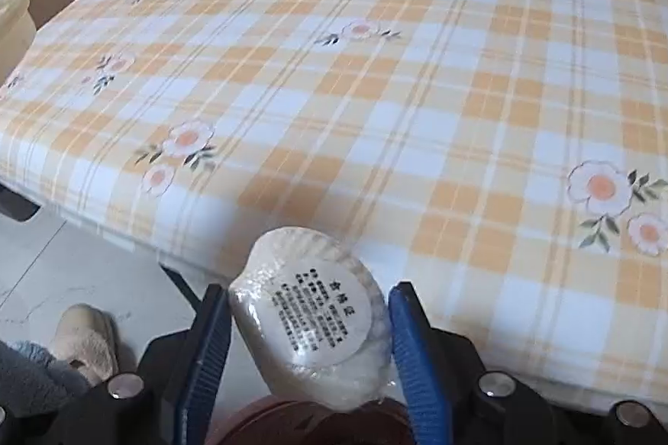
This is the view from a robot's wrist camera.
(1) What's the white shell-shaped wrapped packet's width? Roughly is fine.
Solution: 38mm
(2) The slipper and the white shell-shaped wrapped packet: which one is nearer to the camera?
Solution: The white shell-shaped wrapped packet
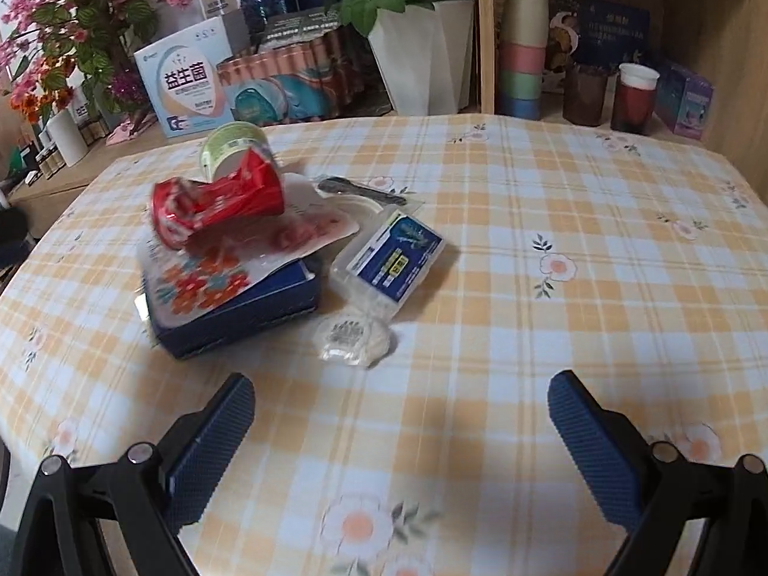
(3) What's the small crumpled wrapper's width? Roughly is fine.
Solution: 36mm
(4) The blue label and the can: which one is nearer to the camera?
Solution: The can
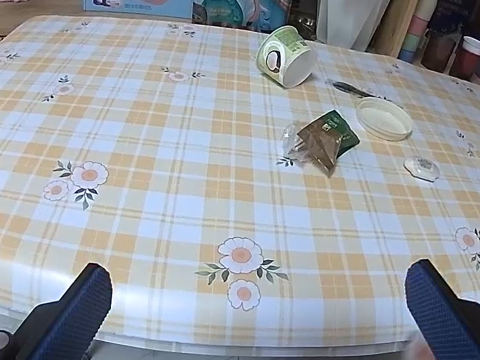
(5) What's the tipped green cup's width? Roughly is fine.
Solution: 76mm
(6) The plaid table and the small white wrapper: which one is nearer to the camera?
Solution: The plaid table
